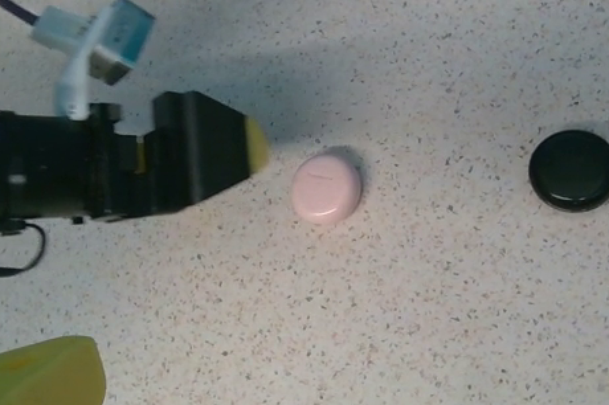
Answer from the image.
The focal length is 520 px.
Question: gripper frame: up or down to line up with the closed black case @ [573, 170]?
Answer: Down

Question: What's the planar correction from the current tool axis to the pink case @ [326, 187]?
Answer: Left by 18 millimeters / down by 92 millimeters

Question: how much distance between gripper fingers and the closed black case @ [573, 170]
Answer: About 239 millimeters

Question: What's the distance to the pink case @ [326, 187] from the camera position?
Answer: About 347 millimeters

